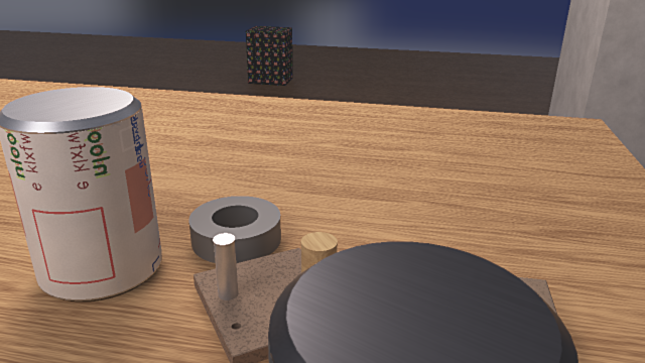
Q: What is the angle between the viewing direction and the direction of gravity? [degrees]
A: 65 degrees
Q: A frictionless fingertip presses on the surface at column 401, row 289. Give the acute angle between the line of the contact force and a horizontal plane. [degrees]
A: 90 degrees
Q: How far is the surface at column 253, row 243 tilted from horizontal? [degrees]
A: 90 degrees
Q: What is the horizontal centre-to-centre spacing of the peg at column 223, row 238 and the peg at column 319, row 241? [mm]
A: 53 mm
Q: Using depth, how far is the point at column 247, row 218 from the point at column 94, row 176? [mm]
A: 128 mm
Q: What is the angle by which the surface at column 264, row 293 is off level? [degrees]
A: 0 degrees
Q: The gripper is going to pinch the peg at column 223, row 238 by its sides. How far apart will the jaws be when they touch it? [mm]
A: 11 mm
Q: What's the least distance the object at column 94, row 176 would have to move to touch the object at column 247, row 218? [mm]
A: 20 mm
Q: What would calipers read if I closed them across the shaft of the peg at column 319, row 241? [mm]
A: 19 mm
